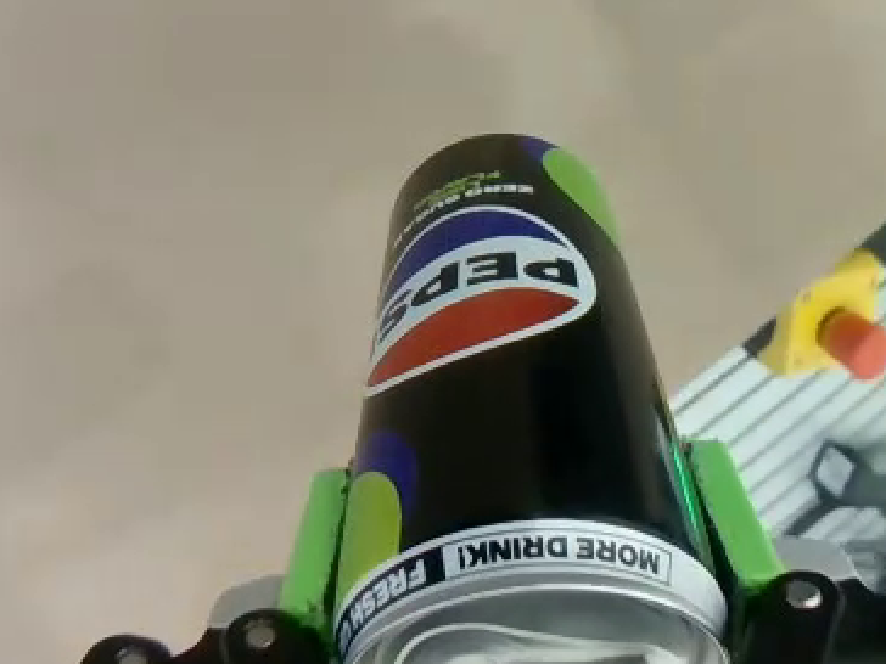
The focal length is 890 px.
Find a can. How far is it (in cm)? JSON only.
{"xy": [529, 609], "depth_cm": 9.6}
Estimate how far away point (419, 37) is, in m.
0.319
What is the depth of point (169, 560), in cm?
35.8
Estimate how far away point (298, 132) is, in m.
0.316
